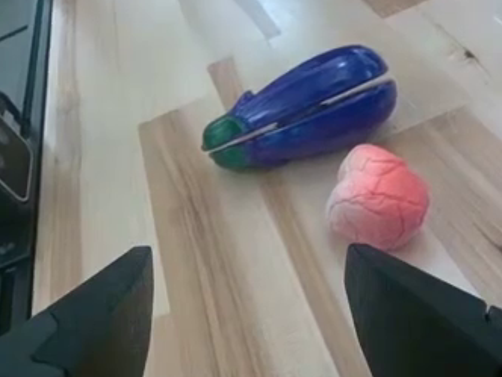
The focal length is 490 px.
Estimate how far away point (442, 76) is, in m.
0.195
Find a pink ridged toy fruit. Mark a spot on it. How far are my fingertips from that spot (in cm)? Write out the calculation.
Where the fingertips would meet: pixel (252, 262), depth ~ 10.9 cm
Pink ridged toy fruit: pixel (378, 200), depth ~ 13.9 cm
Forward = object depth - fingertip depth = 13.9 - 10.9 = 3.0 cm
Right of the fingertips ~ 3.9 cm
Down from the fingertips ~ -1.2 cm
Distance = sqrt(forward**2 + right**2 + down**2) = sqrt(3.0**2 + 3.9**2 + (-1.2)**2) = 5.1 cm
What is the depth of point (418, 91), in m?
0.194
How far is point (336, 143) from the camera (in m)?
0.177
